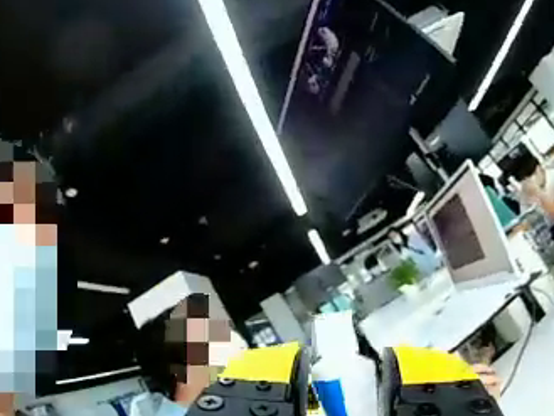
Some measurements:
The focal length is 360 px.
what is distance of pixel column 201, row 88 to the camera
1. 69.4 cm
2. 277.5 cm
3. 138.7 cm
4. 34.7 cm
2
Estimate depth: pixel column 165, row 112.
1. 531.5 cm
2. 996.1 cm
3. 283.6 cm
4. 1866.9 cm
3
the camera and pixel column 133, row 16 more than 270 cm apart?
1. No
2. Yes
1
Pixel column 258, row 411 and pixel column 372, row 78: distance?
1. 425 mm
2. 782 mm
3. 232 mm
2
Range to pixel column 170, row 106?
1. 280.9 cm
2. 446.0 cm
1
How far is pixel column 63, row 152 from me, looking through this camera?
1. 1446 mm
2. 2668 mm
2
